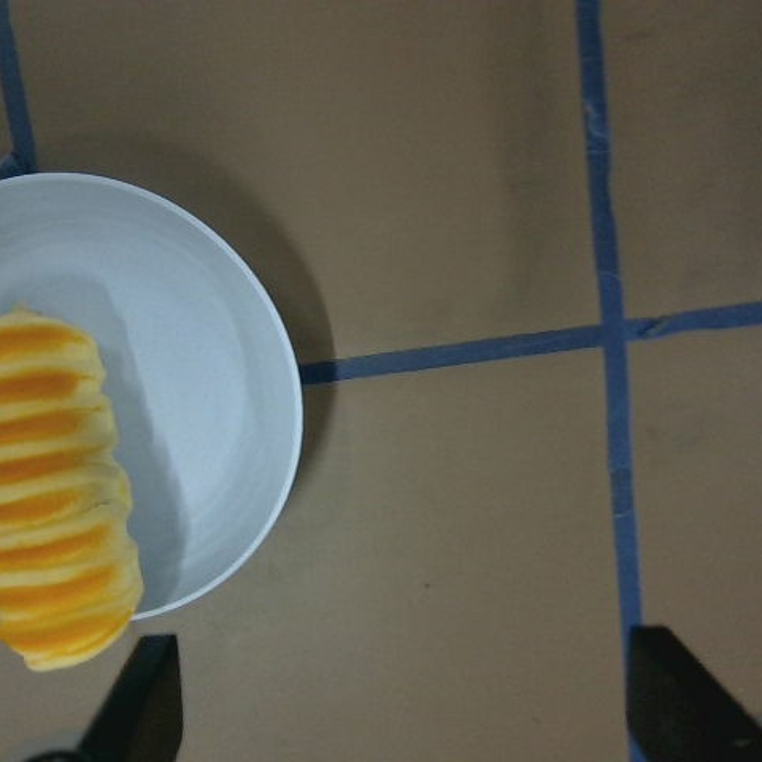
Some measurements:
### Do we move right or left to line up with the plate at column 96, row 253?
left

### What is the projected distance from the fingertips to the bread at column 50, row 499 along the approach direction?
0.141m

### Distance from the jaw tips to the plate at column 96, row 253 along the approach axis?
0.178m

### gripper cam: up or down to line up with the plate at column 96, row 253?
up

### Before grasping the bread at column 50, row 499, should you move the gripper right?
no

